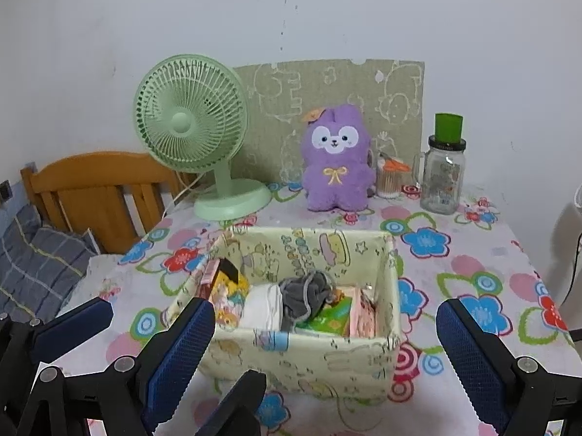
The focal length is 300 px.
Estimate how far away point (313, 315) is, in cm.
29.3
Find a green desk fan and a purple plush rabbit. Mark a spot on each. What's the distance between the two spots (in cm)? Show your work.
Green desk fan: at (190, 100), depth: about 41.8 cm
Purple plush rabbit: at (339, 177), depth: about 55.0 cm
Gap across the image: about 26.6 cm
Depth gap = 55.0 - 41.8 = 13.2 cm
Distance = sqrt(gap across the image^2 + depth gap^2) = sqrt(26.6^2 + 13.2^2) = 29.7 cm
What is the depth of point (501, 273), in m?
0.388
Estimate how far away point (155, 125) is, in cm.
43.9
